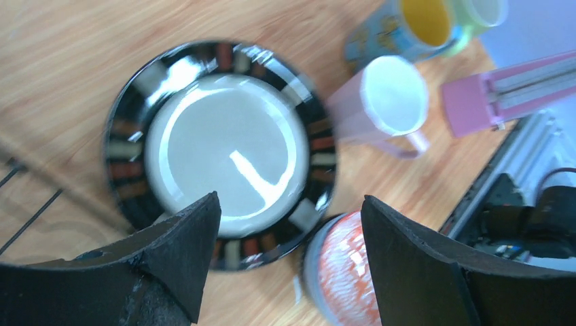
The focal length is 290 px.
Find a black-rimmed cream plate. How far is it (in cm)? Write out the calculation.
Pixel: (219, 127)
Opposite edges: (119, 95), (327, 205)
Size in the image = √((327 - 119)² + (205 - 95)²) = 235 px
Real size ≈ 22.1 cm
Depth = focal length · real size / size in the image = 290 · 22.1 / 235 = 27.3 cm
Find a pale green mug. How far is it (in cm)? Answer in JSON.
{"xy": [473, 20], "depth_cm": 38.3}
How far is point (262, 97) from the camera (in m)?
0.31
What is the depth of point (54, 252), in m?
0.27
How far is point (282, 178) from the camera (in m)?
0.31
